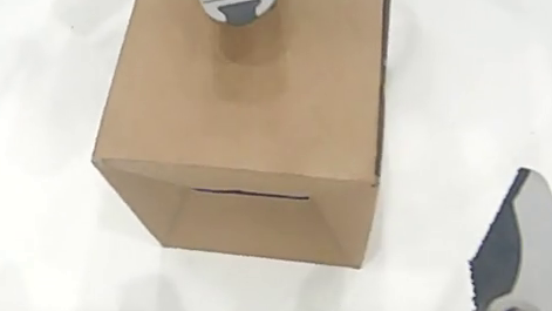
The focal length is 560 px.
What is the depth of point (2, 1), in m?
0.31
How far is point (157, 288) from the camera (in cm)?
22.4
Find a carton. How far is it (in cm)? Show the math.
Position in the image: (260, 83)
Endpoints: (116, 65), (384, 91)
Size in the image = sqrt((384 - 116)**2 + (91 - 65)**2) = 269 px
Physical size ~ 8.4 cm
Distance from the camera = focal length * physical size / size in the image = 560 * 8.4 / 269 = 17.5 cm
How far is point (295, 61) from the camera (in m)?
0.17
